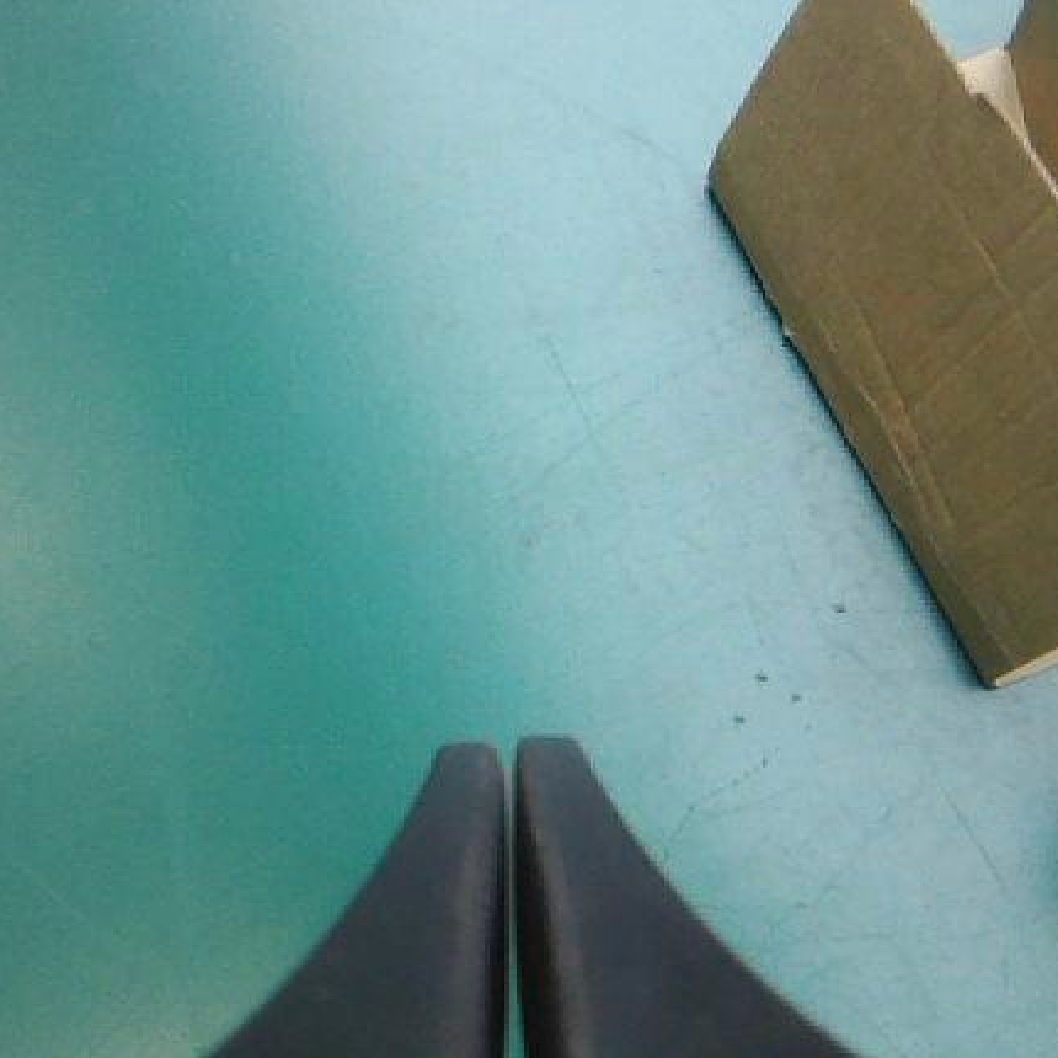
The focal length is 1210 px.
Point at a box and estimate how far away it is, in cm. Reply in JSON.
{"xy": [1014, 249], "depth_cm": 27.3}
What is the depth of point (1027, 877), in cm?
32.0
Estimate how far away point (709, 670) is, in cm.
34.7
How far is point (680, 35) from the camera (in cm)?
41.8
